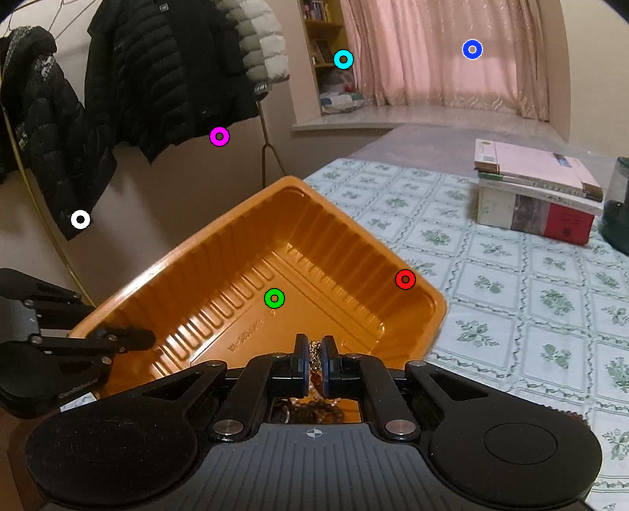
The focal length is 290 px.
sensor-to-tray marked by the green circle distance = 29 cm
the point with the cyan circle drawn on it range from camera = 180 cm
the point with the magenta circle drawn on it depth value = 130 cm
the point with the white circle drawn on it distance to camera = 62 cm
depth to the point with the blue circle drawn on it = 126 cm
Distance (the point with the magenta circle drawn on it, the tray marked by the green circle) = 130 cm
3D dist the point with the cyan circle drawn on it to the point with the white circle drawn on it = 207 cm
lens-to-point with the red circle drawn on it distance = 27 cm
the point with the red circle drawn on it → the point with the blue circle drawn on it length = 196 cm
